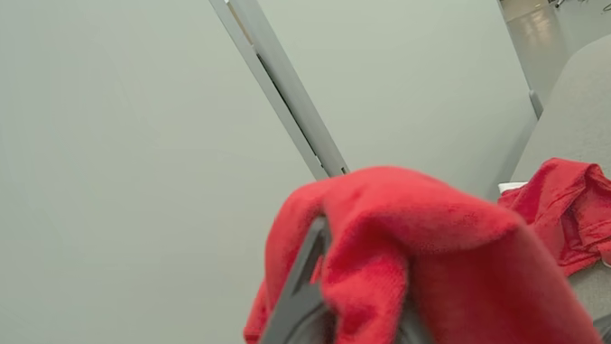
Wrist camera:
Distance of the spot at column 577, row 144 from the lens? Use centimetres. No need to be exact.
Approximately 72 cm
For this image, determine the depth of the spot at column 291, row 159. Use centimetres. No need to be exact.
Approximately 73 cm
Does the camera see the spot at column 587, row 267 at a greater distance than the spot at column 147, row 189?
No
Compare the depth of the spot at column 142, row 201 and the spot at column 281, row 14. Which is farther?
The spot at column 281, row 14
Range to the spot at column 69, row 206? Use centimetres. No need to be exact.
Approximately 50 cm
